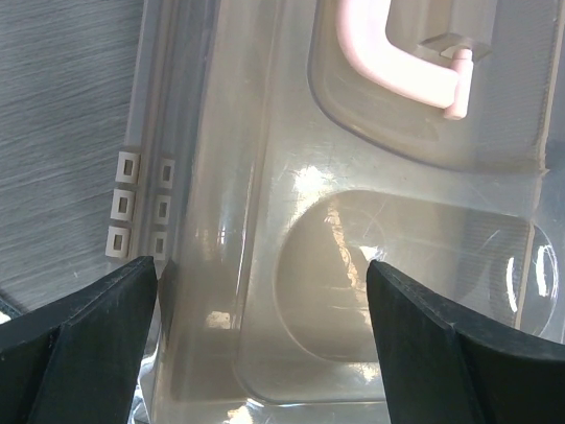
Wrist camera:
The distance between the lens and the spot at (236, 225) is 12.5 cm.
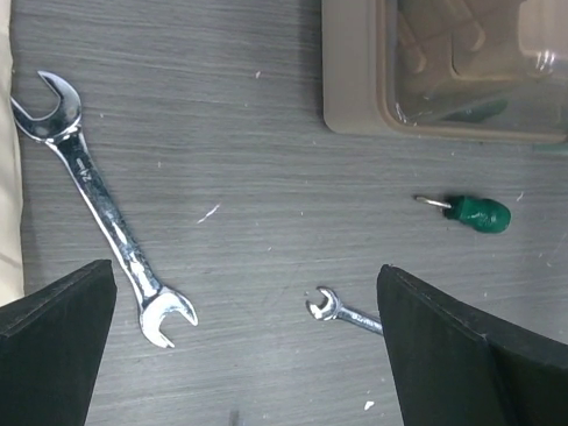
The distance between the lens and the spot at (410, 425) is 12.1 cm.
